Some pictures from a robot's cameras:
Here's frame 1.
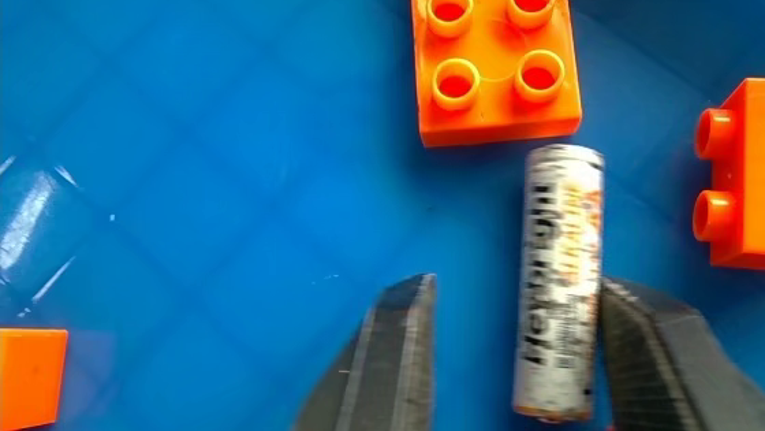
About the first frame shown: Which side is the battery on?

right

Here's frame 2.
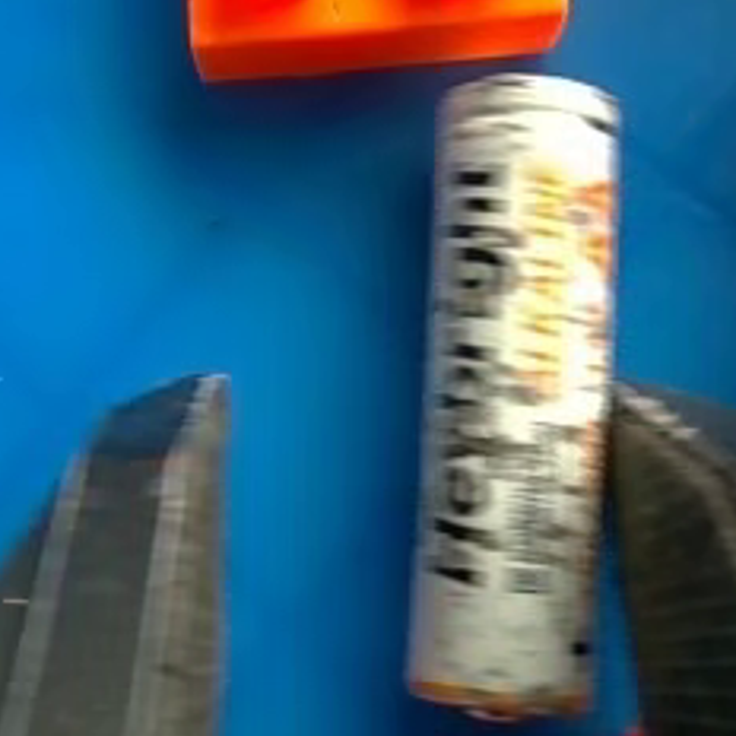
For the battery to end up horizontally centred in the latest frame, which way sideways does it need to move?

left

